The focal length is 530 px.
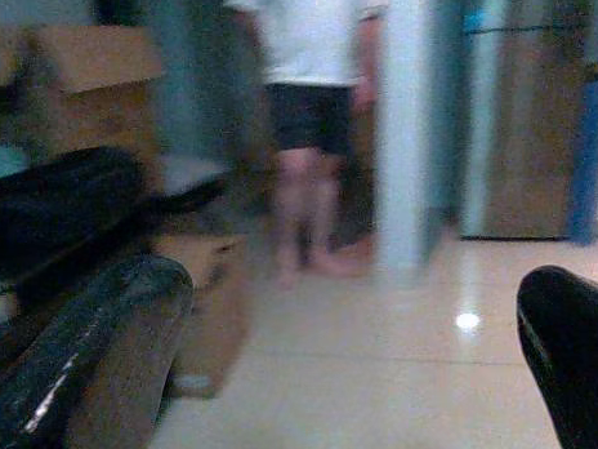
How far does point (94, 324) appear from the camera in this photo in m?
0.073

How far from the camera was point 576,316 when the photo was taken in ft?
0.270

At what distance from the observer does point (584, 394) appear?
0.079 m

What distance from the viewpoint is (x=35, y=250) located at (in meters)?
0.872

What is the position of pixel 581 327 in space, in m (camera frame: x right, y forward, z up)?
(0.044, 0.080, -0.016)

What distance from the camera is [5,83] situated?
1029mm

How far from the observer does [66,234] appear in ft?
2.914

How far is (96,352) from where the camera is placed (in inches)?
2.69

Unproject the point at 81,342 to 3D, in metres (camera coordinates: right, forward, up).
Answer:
(-0.028, 0.069, -0.015)

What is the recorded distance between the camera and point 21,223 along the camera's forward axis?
865mm

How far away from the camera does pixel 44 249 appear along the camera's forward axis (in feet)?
2.868
